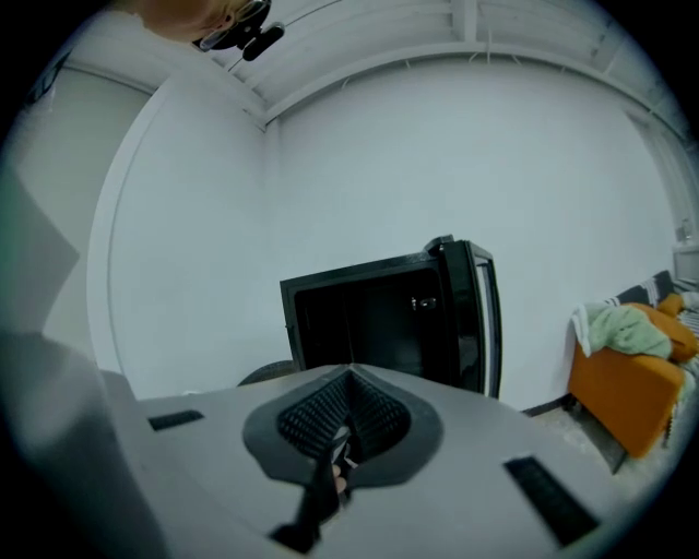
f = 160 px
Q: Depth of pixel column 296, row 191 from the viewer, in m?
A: 1.116 m.
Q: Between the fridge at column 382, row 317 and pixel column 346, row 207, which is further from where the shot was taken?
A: I'd go with pixel column 346, row 207.
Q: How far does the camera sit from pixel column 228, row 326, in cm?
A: 77.9 cm from the camera.
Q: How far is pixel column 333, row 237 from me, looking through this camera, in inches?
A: I'd say 40.1 in.
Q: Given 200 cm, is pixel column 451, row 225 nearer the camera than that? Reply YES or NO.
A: YES
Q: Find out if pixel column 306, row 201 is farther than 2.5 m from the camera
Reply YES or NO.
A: NO
